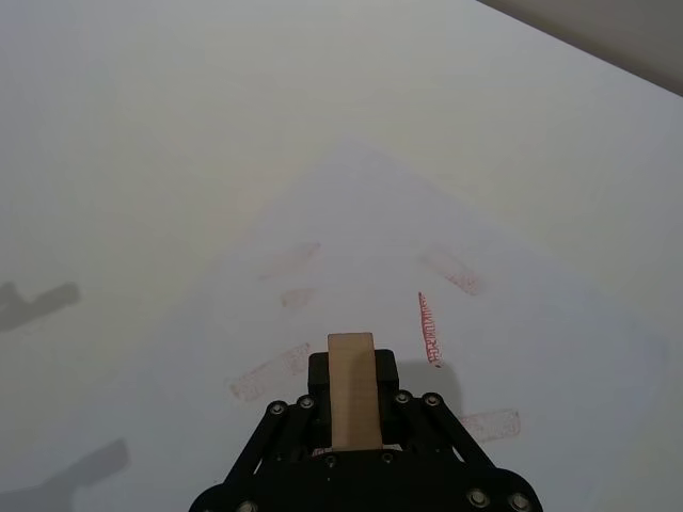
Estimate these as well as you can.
(1) Which of the two, the paper seen at (556, 320) or the pale wooden stamp seen at (350, 389), is further from the camera?
Solution: paper
(2) How far does the camera sit from the spot at pixel (217, 415) (centimeters)? Digits only.
Solution: 19.3
(3) Taking depth into account, what's the distance between the pale wooden stamp seen at (350, 389) and the paper seen at (556, 320) (centimeters)? Digits only.
Solution: 11.2
(4) Give the depth of the spot at pixel (294, 472) relative to the camera. (Unit: centimeters) Digits only.
Solution: 11.3
(5) How far away does the spot at pixel (75, 373) sit from the point where this was shot (centimeters)? Digits only.
Solution: 20.2
